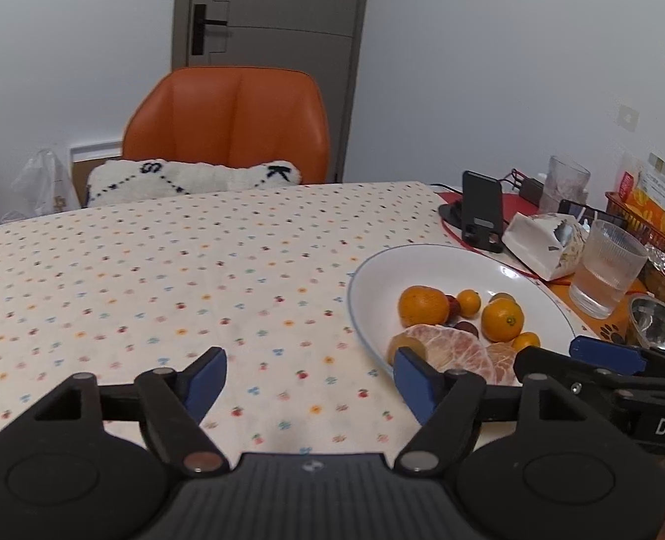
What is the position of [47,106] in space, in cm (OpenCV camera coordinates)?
(-123.5, -72.0, 113.0)

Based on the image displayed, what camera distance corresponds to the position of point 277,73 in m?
0.74

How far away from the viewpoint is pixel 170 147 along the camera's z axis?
75.0cm

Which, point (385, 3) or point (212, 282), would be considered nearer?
point (212, 282)

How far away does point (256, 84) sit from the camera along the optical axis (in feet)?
2.44

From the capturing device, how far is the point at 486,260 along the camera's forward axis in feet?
1.17

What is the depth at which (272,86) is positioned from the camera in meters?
0.74

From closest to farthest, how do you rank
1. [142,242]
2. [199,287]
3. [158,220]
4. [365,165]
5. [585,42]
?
[199,287]
[142,242]
[158,220]
[585,42]
[365,165]

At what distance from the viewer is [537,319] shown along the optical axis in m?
0.31

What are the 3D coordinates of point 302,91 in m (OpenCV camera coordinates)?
(-0.061, -0.379, 0.719)

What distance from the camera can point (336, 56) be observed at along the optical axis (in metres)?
1.57

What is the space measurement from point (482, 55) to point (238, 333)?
3.724ft

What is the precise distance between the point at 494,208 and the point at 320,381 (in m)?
0.36

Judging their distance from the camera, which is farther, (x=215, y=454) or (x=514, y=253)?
(x=514, y=253)

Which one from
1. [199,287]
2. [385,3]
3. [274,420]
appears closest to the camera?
[274,420]

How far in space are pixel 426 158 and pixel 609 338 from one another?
3.603 ft

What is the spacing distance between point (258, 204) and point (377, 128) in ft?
4.15

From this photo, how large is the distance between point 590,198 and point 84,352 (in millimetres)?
1003

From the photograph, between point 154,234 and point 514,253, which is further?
point 514,253

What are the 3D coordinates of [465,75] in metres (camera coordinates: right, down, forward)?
(0.448, -0.639, 1.047)

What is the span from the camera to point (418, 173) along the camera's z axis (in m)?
1.38

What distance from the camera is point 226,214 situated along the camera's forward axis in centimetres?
45.2

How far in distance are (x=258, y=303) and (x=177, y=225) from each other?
17.5cm
